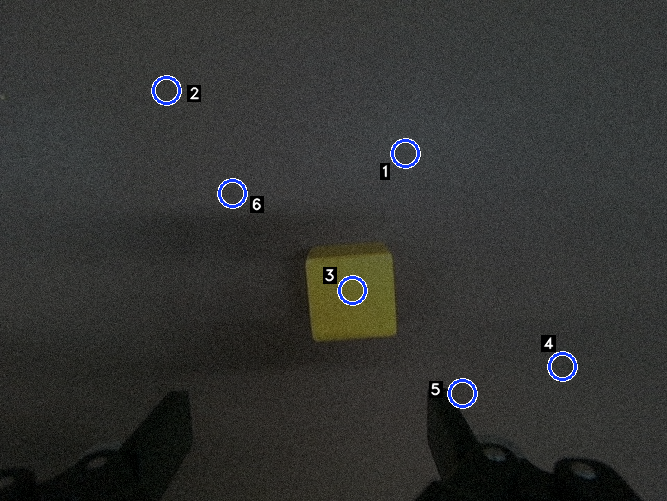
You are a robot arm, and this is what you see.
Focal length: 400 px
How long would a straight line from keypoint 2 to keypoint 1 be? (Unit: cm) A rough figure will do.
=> about 16 centimeters
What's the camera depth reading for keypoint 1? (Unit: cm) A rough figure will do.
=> about 26 centimeters
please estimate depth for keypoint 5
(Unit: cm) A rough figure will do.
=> about 29 centimeters
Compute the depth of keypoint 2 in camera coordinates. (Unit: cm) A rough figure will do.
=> about 26 centimeters
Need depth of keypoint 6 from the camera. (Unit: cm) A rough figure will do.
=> about 27 centimeters
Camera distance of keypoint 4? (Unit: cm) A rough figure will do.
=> about 28 centimeters
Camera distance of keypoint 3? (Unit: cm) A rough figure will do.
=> about 23 centimeters
